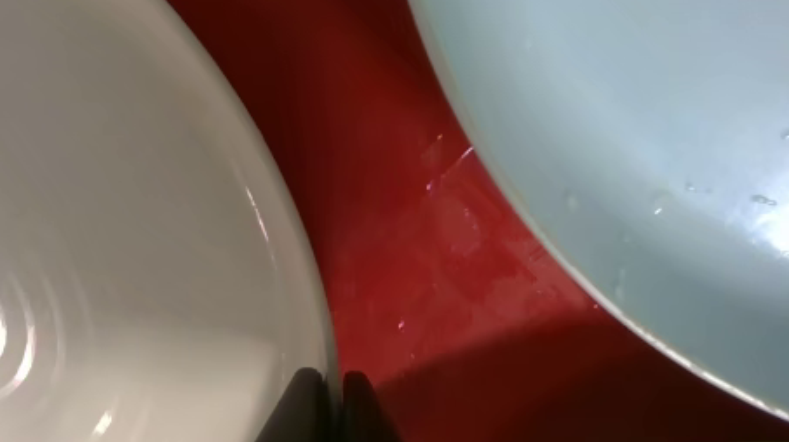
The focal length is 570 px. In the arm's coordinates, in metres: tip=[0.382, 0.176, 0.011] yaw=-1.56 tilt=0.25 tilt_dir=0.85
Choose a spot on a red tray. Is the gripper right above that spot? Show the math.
Red tray: at (422, 211)
Going straight down, the gripper lands at: (344, 347)
Gap right in the image: about 0.014 m
Gap up in the image: about 0.029 m
Image right, in the arm's axes = (cos(yaw), sin(yaw)) = (cos(-1.56), sin(-1.56)) = (0.011, -1.000)
Image up, in the arm's axes = (-sin(yaw), cos(yaw)) = (1.000, 0.011)
Move = gap right * image right + gap up * image up = 0.014 * (0.011, -1.000) + 0.029 * (1.000, 0.011) = (0.029, -0.014) m
Target = tip + move = (0.382, 0.176) + (0.029, -0.014) = (0.411, 0.162) m
Length of the move = sqrt(0.029^2 + (-0.014)^2) = 0.032 m
Lined up (within 0.02 m)? 0.032 >= 0.02, so no
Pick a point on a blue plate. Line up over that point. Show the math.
Blue plate: at (648, 107)
Going straight down, the gripper lands at: (344, 347)
Gap right in the image: about 0.047 m
Gap up in the image: about 0.049 m
Image right, in the arm's axes = (cos(yaw), sin(yaw)) = (cos(-1.56), sin(-1.56)) = (0.011, -1.000)
Image up, in the arm's axes = (-sin(yaw), cos(yaw)) = (1.000, 0.011)
Move = gap right * image right + gap up * image up = 0.047 * (0.011, -1.000) + 0.049 * (1.000, 0.011) = (0.050, -0.046) m
Target = tip + move = (0.382, 0.176) + (0.050, -0.046) = (0.432, 0.130) m
Length of the move = sqrt(0.050^2 + (-0.046)^2) = 0.068 m
Lined up to begin with (within 0.02 m)? 0.068 >= 0.02, so no
